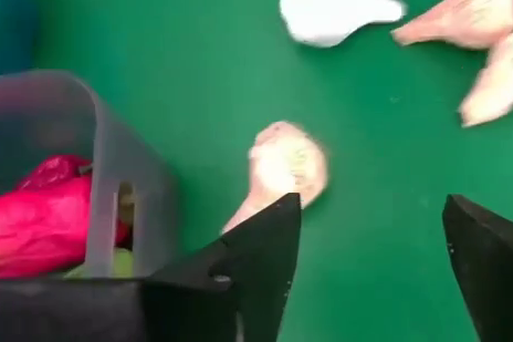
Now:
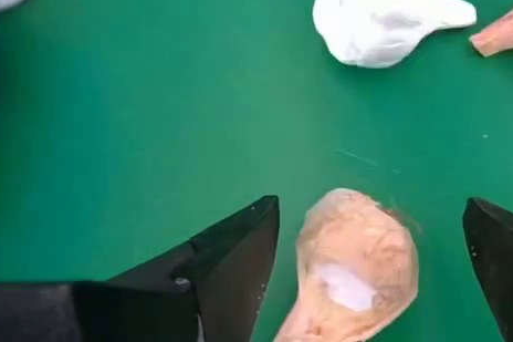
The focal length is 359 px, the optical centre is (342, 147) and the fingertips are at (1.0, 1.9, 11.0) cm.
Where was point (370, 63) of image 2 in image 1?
[317, 44]
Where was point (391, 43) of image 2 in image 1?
[331, 32]
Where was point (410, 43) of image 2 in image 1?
[346, 31]
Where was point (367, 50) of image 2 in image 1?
[314, 35]
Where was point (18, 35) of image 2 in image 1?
out of view
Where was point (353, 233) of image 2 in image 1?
[282, 145]
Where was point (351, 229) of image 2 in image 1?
[281, 144]
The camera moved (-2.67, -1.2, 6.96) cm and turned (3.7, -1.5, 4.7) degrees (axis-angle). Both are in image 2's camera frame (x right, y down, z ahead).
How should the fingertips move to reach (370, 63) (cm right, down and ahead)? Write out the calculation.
Match in image 1: (317, 44)
Lens distortion: small
Without the rotation = (317, 44) rotated by (-3.7, 1.5, -4.7) degrees = (319, 71)
Disparity in x = 319 - 370 = -51 px
Pixels from centre = 319 - 342 = -23 px
Depth = (focal length * move right - pixels from centre * move ahead) / disparity = (359 * (-2.67) - (-23) * 6.96) / (-51) = (-958.53 - (-160.08)) / (-51) = -798.45 / (-51) = 15.7 cm
Right of the camera = (x - centre x) * depth / focal length = (370 - 342) * 15.7 / 359 = 1.2 cm
Down from the camera = (y - centre y) * depth / focal length = (63 - 147) * 15.7 / 359 = -3.7 cm
From the fingertips = (right, down, depth) - fingertips = (1.2, -3.7, 15.7) - (1.0, 1.9, 11.0) = (0.2, -5.6, 4.7) cm
Would closing now pinch that exact spot? no
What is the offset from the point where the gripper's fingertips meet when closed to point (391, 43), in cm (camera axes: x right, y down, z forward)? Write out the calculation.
Match in image 1: (331, 32)
Lens distortion: small
Without the rotation = (331, 32) rotated by (-3.7, 1.5, -4.7) degrees = (332, 58)
Disparity in x = 332 - 391 = -59 px
Pixels from centre = 332 - 342 = -10 px
Depth = (focal length * move right - pixels from centre * move ahead) / disparity = (359 * (-2.67) - (-10) * 6.96) / (-59) = (-958.53 - (-69.6)) / (-59) = -888.93 / (-59) = 15.1 cm
Right of the camera = (x - centre x) * depth / focal length = (391 - 342) * 15.1 / 359 = 2.1 cm
Down from the camera = (y - centre y) * depth / focal length = (43 - 147) * 15.1 / 359 = -4.4 cm
From the fingertips = (right, down, depth) - fingertips = (2.1, -4.4, 15.1) - (1.0, 1.9, 11.0) = (1.1, -6.3, 4.1) cm
Would closing now pinch that exact spot? no
